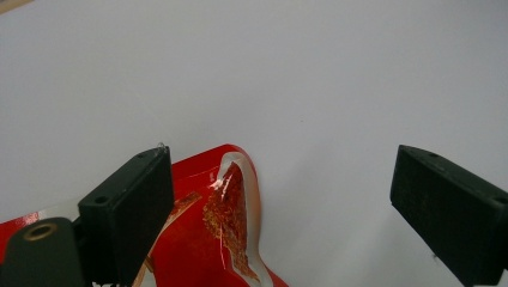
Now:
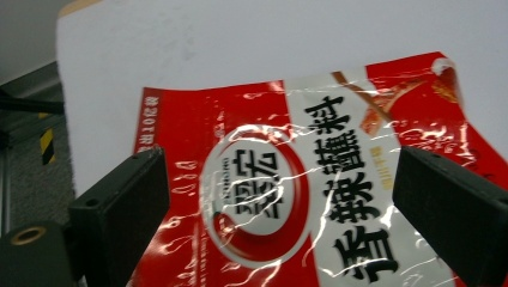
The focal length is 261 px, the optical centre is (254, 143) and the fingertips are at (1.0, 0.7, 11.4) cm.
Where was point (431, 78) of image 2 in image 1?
[208, 191]
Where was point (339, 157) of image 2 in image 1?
out of view
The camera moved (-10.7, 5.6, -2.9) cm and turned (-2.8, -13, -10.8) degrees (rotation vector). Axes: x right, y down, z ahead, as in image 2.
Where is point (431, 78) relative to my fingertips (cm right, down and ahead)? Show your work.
Match in image 1: (208, 191)
Lens distortion: small
With the camera's turn undone = (208, 191) rotated by (2.8, 13, 10.8) degrees = (261, 174)
Parallax in x = 261 - 431 = -170 px
Pixels from centre = 261 - 254 = 7 px
Depth = (focal length × move right - pixels from centre × move ahead) / parallax = (261 × (-10.7) - 7 × (-2.9)) / (-170) = (-2792.7 - (-20.3)) / (-170) = -2772.4 / (-170) = 16.3 cm
Right of the camera ≈ 11.2 cm
Down from the camera ≈ -4.1 cm
Offset = (right, down, depth) - fingertips = (11.2, -4.1, 16.3) - (1.0, 0.7, 11.4) = (10.2, -4.8, 4.9) cm
If I closed now, would that point be between the fingertips? no
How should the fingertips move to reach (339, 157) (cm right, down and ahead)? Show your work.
Match in image 1: out of view, so can't triangulate
Depth by eye ≈ 15.6 cm
Right of the camera = (x - centre x) × depth / focal length = (339 - 254) × 15.6 / 261 = 5.1 cm
Down from the camera = (y - centre y) × depth / focal length = (157 - 143) × 15.6 / 261 = 0.8 cm
Offset = (right, down, depth) - fingertips = (5.1, 0.8, 15.6) - (1.0, 0.7, 11.4) = (4.1, 0.1, 4.2) cm
If I closed now, would that point be between the fingertips? no
